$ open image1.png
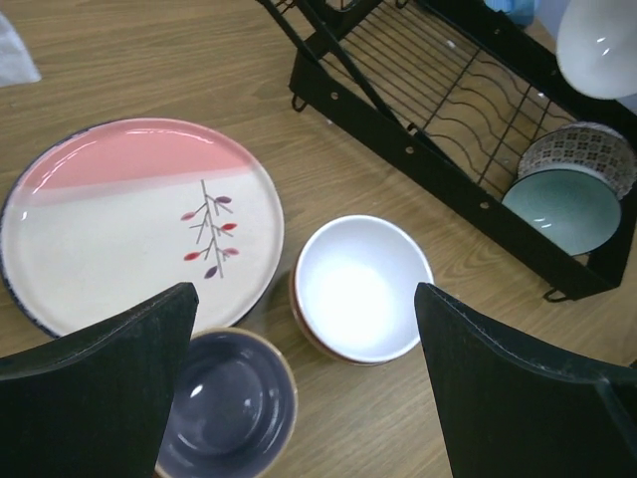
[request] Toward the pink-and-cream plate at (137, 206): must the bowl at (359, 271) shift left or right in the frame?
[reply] left
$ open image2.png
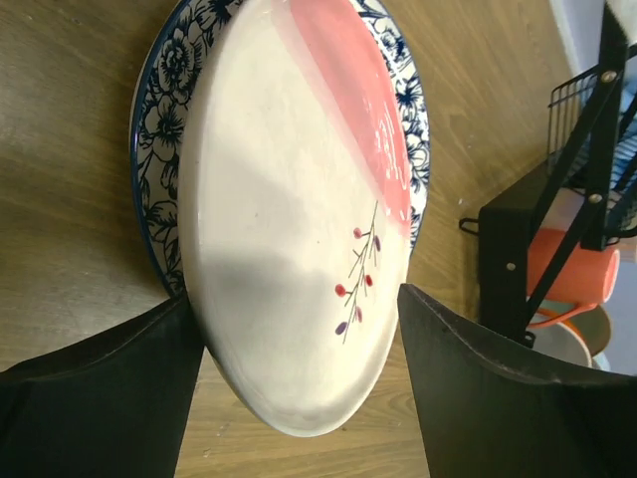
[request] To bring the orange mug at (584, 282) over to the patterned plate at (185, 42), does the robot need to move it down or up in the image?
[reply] up
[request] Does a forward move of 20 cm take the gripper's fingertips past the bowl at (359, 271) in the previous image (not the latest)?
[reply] yes
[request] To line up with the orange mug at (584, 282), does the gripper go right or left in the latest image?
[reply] right
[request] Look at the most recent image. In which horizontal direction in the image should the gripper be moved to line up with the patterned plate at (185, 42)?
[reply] left
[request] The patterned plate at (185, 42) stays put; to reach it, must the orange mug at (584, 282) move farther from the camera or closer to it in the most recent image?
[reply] closer
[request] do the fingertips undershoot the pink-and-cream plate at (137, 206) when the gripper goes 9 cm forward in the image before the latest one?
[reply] yes
